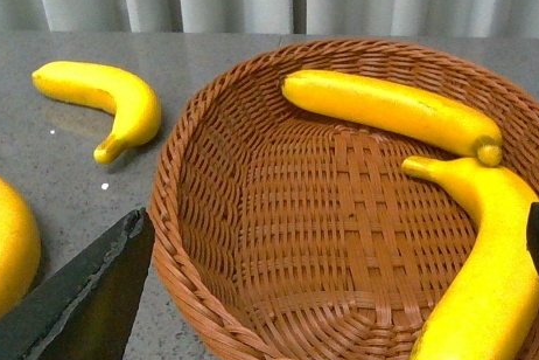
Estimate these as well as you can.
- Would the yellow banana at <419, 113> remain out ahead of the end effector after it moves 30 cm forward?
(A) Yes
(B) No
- (B) No
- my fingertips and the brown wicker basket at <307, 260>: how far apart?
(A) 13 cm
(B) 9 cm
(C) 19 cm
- (C) 19 cm
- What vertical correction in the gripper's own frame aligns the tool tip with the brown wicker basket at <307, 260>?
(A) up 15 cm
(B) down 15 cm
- (B) down 15 cm
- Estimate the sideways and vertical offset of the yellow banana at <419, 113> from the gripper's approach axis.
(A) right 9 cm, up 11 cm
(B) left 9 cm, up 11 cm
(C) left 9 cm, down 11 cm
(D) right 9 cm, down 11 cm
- (D) right 9 cm, down 11 cm
